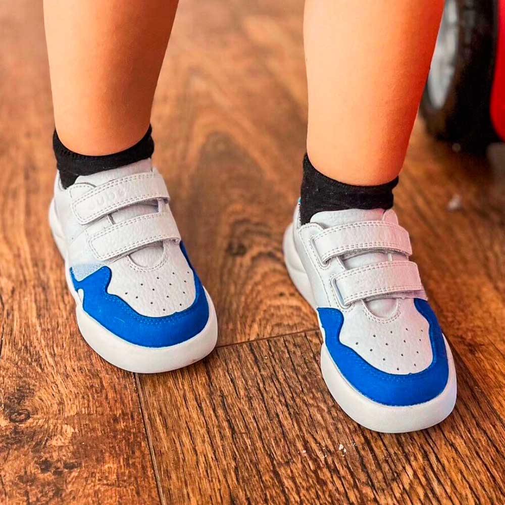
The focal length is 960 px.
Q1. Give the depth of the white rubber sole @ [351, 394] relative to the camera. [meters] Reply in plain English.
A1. Roughly 0.528 m from the viewpoint.

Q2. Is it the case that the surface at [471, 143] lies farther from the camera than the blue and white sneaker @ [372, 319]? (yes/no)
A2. yes

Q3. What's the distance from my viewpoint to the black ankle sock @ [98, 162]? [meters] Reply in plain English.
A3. Roughly 0.577 m from the viewpoint.

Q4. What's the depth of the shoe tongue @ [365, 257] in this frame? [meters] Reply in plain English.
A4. Approximately 0.555 m.

